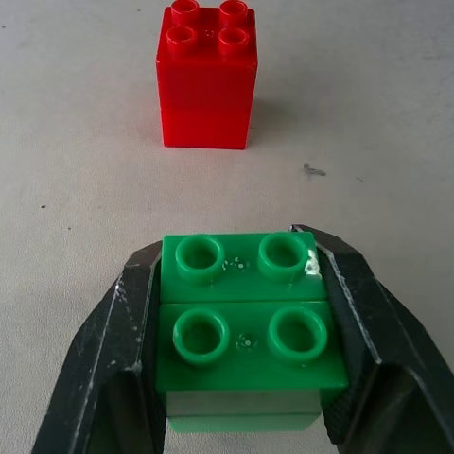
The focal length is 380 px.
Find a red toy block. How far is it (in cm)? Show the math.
Position in the image: (207, 77)
Endpoints: (157, 74), (255, 74)
Size in the image = 255 - 157 = 98 px
Real size ~ 3.2 cm
Depth = focal length * real size / size in the image = 380 * 3.2 / 98 = 12.4 cm
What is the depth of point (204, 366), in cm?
6.5
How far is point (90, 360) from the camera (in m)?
0.06
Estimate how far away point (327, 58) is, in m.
0.17
